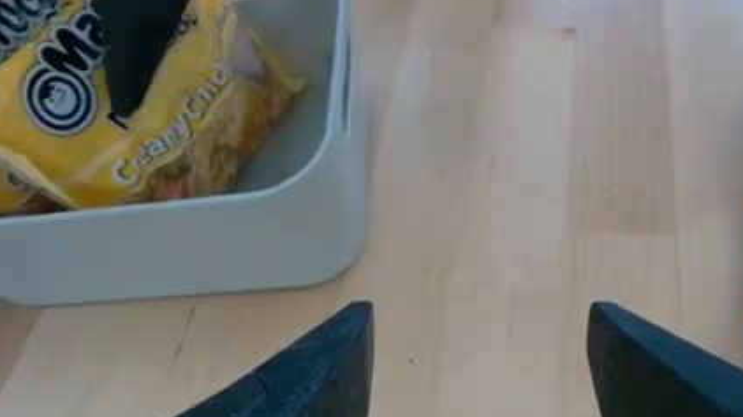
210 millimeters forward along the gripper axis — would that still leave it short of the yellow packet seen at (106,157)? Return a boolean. False
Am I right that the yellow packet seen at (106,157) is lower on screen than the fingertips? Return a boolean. False
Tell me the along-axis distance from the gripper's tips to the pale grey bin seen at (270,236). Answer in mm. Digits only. 100
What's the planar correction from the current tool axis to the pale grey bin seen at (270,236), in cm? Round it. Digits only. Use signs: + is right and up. [-7, -2]
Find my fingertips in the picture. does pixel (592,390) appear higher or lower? Lower
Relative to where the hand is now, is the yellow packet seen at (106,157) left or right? left
